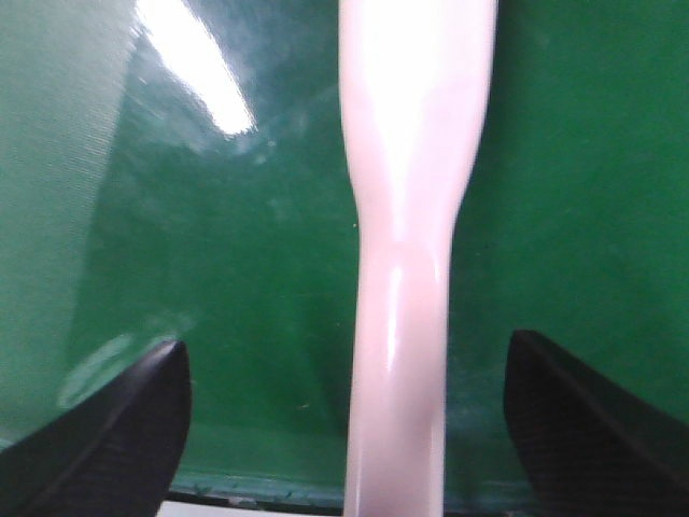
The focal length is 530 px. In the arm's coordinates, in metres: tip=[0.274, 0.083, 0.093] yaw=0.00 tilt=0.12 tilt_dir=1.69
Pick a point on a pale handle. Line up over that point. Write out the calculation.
Pale handle: pixel (415, 56)
Going straight down, the gripper lands at: (345, 261)
Gap right in the image ~ 0.017 m
Gap up in the image ~ 0.072 m
Image right, in the arm's axes = (cos(yaw), sin(yaw)) = (cos(0.00), sin(0.00)) = (1.000, 0.000)
Image up, in the arm's axes = (-sin(yaw), cos(yaw)) = (0.000, 1.000)
Move = gap right * image right + gap up * image up = 0.017 * (1.000, 0.000) + 0.072 * (0.000, 1.000) = (0.017, 0.072) m
New position = tip + move = (0.274, 0.083) + (0.017, 0.072) = (0.291, 0.155) m
Distance to move = sqrt(0.017**2 + 0.072**2) = 0.074 m
Lined up before the move (within 0.02 m)? 0.074 >= 0.02, so no
